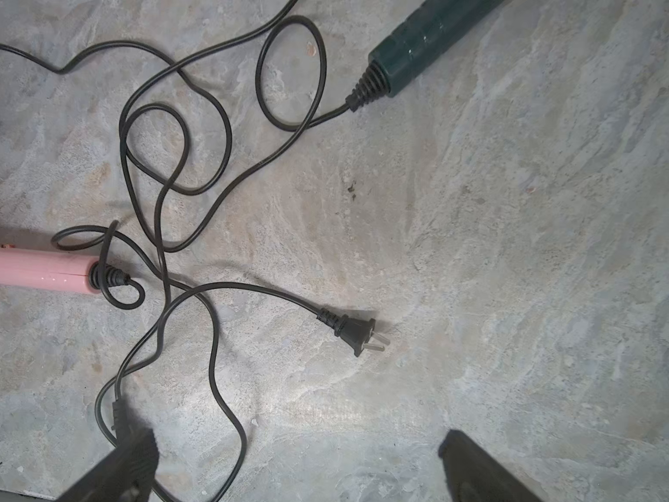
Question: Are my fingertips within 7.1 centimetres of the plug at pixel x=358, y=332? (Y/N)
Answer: N.

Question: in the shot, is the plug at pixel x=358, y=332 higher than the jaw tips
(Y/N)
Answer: Y.

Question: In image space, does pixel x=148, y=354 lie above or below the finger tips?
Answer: Above.

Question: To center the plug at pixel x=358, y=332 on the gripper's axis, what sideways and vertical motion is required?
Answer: Right by 4.6 centimetres, then down by 5.1 centimetres.

